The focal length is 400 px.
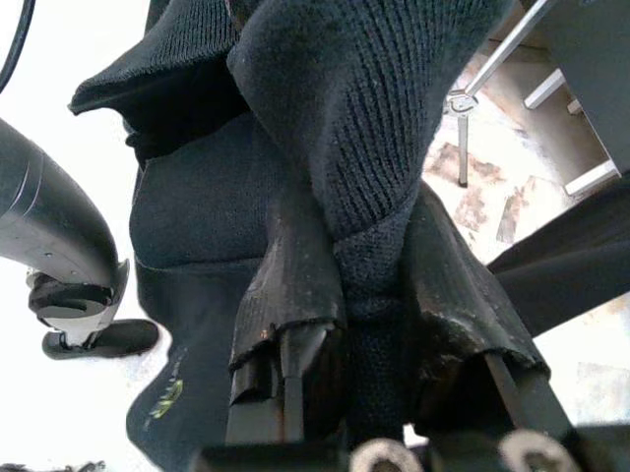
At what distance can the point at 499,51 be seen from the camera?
82.3 cm

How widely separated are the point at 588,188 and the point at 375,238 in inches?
55.72

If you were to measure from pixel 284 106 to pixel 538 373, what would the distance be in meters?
0.061

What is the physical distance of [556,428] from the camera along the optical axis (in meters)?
0.065

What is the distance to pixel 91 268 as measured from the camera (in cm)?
39.4

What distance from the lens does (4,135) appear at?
28.1cm

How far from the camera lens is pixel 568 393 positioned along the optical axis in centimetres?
96.1

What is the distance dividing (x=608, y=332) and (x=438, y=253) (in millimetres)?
1300

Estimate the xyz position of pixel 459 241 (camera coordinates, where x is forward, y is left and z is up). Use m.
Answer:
(0.065, -0.023, -0.002)

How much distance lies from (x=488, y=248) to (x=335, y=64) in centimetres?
110.6

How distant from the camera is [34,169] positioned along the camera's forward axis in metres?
0.302

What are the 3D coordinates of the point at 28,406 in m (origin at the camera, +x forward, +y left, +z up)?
(0.659, 0.477, -0.292)

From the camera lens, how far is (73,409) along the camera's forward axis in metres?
0.674

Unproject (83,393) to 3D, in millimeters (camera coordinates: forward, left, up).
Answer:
(686, 403, -283)

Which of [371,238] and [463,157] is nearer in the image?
[371,238]

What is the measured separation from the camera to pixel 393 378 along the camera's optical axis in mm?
66

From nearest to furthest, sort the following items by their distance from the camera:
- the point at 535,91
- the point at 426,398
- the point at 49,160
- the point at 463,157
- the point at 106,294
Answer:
the point at 426,398 → the point at 49,160 → the point at 106,294 → the point at 463,157 → the point at 535,91

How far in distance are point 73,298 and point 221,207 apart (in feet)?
1.235

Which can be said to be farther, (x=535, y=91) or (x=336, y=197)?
(x=535, y=91)

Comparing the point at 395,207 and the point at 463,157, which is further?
the point at 463,157

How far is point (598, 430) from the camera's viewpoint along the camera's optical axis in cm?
6.4

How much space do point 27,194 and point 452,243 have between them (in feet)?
1.101

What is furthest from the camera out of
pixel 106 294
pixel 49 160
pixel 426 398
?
pixel 106 294
